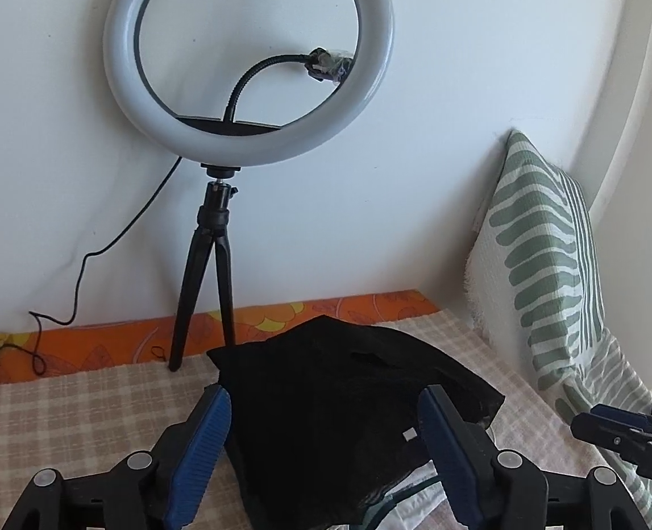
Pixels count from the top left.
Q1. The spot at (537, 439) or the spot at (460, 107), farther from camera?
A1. spot at (460, 107)

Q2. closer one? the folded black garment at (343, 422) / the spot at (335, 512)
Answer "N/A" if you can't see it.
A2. spot at (335, 512)

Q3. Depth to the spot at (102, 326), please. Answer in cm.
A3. 37

